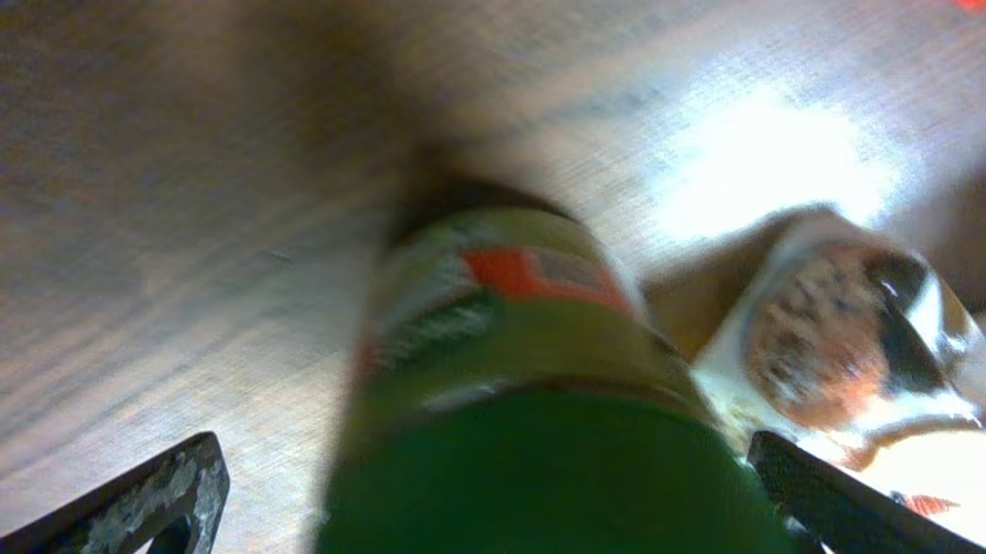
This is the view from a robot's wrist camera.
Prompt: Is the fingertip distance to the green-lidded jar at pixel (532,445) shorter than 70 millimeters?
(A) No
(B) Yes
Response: (B) Yes

